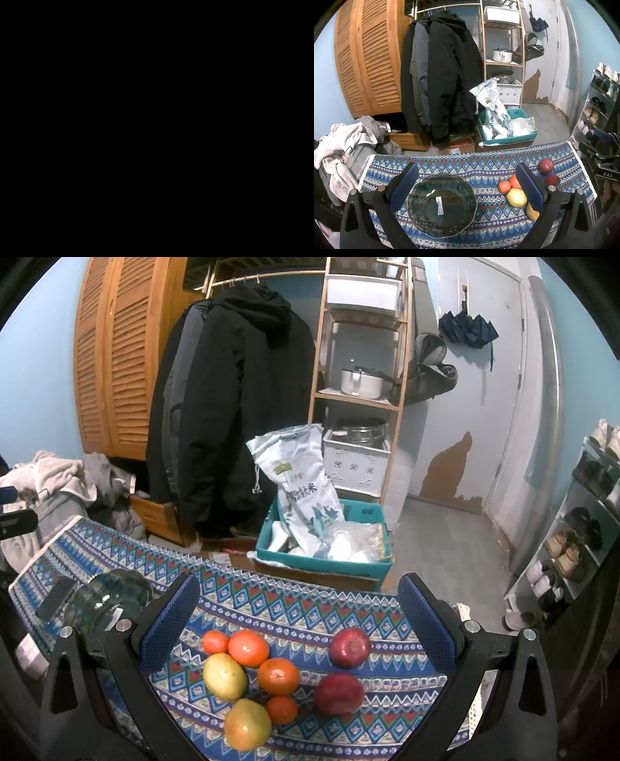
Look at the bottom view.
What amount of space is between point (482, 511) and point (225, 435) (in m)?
1.85

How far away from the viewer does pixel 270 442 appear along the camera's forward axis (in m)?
0.59

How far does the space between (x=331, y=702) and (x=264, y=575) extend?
11.72 inches

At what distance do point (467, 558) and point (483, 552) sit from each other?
16.8cm

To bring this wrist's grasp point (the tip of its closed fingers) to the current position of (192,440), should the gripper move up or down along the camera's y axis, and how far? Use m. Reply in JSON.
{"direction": "up", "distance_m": 0.216}

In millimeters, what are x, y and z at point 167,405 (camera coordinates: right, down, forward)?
(-395, -306, 590)

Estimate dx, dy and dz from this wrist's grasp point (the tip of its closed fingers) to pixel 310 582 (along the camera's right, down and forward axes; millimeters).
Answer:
(27, 160, 482)

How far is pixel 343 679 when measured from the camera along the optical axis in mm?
279

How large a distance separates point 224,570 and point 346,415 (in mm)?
807

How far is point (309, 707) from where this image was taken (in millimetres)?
279

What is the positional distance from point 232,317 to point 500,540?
6.243ft

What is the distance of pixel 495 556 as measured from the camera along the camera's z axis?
1.10m

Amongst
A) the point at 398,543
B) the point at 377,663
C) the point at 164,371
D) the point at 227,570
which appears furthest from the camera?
the point at 398,543

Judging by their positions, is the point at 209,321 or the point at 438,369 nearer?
the point at 209,321

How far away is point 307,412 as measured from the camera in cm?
80.0

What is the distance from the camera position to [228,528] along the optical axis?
101.2 centimetres

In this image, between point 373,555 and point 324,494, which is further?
point 324,494

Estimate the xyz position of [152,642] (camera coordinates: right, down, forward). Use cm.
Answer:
(-5.1, 4.6, 6.2)

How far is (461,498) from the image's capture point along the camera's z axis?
1.50 metres

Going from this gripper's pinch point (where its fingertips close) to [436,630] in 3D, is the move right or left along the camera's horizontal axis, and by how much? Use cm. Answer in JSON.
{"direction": "right", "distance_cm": 4.9}

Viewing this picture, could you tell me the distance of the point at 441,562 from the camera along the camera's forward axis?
42.75 inches

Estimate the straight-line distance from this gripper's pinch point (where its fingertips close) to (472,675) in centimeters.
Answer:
10.0

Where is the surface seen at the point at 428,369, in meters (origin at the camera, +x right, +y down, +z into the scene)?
(0.415, -0.448, 0.597)

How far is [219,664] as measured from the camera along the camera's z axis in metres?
0.28

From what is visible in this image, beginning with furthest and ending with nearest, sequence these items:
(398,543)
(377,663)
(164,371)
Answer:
(398,543) > (164,371) > (377,663)

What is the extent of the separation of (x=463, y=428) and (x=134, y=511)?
2007 mm

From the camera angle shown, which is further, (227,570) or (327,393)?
(327,393)
